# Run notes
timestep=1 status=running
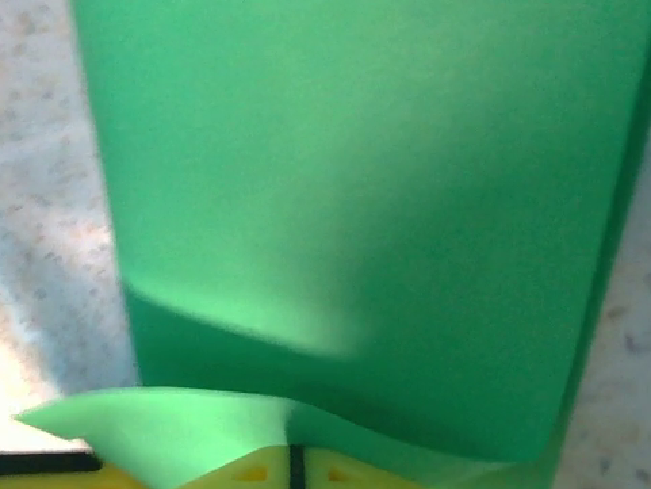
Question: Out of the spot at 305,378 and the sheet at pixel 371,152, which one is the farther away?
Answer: The spot at 305,378.

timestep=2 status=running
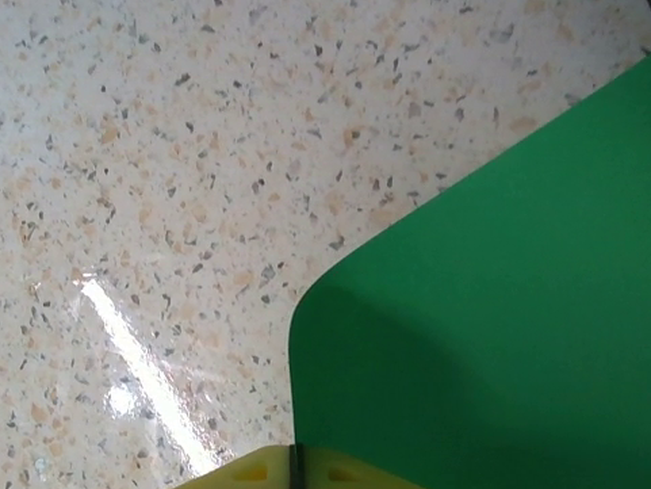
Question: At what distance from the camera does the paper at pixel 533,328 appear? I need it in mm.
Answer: 107 millimetres.

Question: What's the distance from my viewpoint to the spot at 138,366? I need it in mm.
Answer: 129 millimetres.

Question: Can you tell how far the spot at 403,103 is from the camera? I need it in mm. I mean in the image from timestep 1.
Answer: 69 millimetres.

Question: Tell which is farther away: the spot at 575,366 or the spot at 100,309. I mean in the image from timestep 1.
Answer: The spot at 100,309.

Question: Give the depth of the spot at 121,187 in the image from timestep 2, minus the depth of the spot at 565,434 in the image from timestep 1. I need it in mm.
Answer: 66 millimetres.

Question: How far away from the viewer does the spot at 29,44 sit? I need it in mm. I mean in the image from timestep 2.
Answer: 148 millimetres.

